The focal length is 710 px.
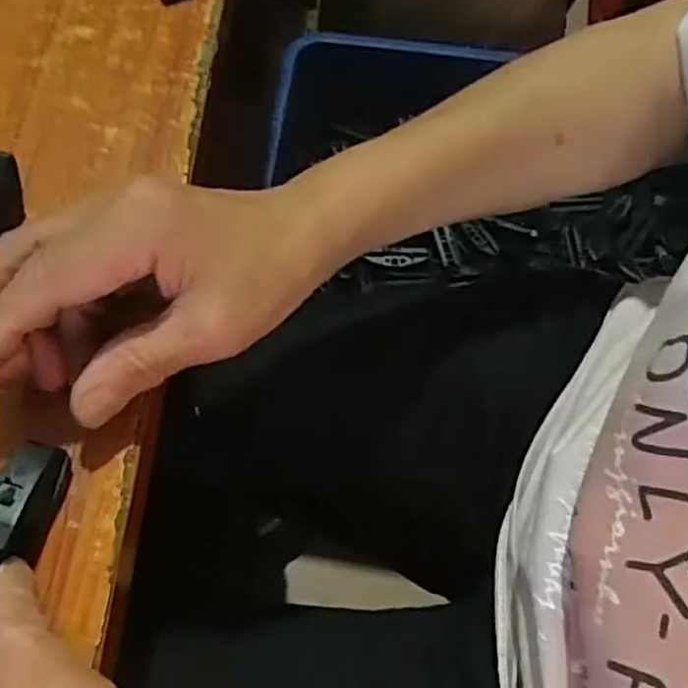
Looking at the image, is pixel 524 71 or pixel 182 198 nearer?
pixel 182 198

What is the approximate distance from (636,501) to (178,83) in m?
0.287

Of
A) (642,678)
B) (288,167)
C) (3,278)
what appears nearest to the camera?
(642,678)

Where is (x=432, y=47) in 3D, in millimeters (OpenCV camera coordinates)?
(99, -336, 814)

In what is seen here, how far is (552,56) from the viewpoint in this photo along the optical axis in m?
0.341

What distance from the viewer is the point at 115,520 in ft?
0.832

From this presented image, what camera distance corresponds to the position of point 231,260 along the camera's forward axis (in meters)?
0.254

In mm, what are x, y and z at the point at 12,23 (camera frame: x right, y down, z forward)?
(-178, -173, 370)

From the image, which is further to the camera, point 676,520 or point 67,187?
point 67,187

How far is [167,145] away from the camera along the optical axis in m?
0.340

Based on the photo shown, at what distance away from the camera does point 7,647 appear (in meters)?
0.204

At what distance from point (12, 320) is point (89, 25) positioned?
21.7 centimetres

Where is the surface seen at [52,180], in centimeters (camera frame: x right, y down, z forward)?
(-13.6, -7.6, 32.2)

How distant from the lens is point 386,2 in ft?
3.660

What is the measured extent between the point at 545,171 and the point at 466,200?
0.134 ft

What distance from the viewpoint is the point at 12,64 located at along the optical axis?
1.173ft

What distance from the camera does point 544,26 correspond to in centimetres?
123.9

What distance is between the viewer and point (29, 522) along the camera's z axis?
240mm

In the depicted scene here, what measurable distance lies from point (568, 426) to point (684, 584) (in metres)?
0.116

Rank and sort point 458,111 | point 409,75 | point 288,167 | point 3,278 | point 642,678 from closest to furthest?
point 642,678 → point 3,278 → point 458,111 → point 409,75 → point 288,167

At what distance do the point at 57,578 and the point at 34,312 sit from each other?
0.310 ft

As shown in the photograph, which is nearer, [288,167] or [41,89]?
[41,89]

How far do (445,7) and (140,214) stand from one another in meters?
1.049
